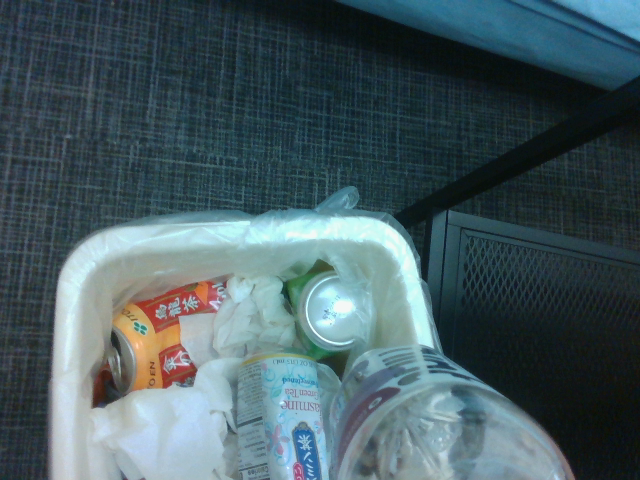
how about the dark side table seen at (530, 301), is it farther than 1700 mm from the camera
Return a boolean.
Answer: False
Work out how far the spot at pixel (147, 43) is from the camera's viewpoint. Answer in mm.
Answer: Roughly 814 mm.
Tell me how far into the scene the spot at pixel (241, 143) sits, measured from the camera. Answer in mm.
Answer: Roughly 827 mm.
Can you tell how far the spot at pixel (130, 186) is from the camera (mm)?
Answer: Roughly 777 mm.
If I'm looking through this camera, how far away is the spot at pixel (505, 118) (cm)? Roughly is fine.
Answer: Roughly 95 cm.
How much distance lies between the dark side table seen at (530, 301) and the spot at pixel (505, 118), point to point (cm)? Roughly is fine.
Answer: Roughly 31 cm.
